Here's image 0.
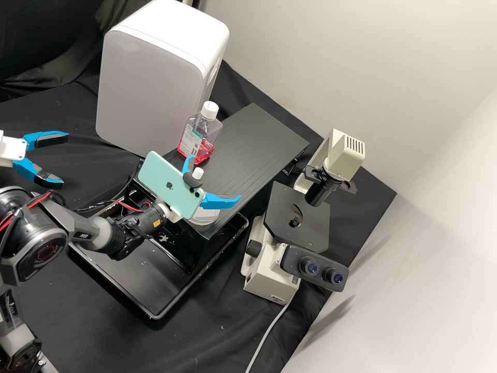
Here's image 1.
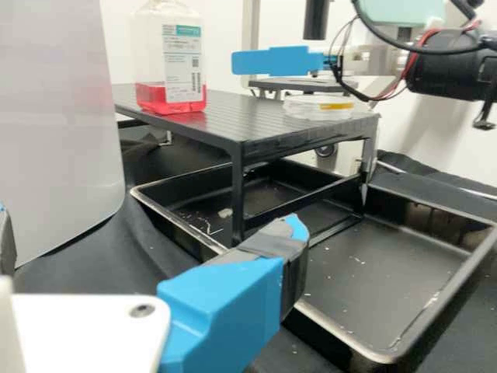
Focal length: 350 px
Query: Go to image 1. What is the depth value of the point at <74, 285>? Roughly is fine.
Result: 0.35 m.
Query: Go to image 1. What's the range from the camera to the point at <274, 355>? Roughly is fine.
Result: 0.27 m.
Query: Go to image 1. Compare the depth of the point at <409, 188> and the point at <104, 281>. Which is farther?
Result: The point at <409, 188>.
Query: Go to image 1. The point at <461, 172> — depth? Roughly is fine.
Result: 0.70 m.
